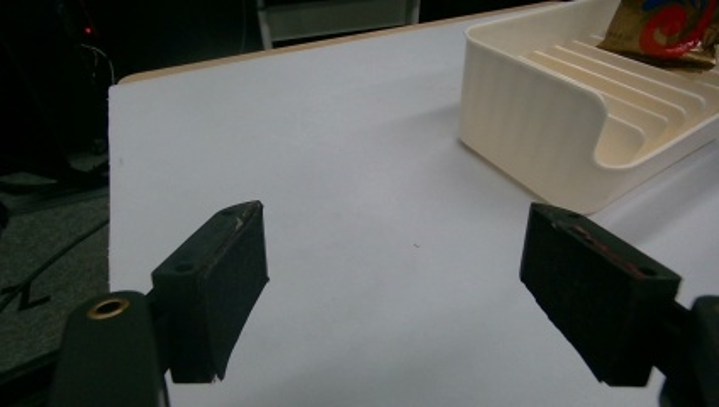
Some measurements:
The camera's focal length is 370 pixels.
What's the z-distance of pixel <222, 26> from the camera?
Close to 1590 mm.
the depth at pixel <499, 22>?
It's roughly 284 mm from the lens.
So how far away from us is the tray at <528, 111> in this picture? Not visible? Then just say "not visible".
I'd say 245 mm.
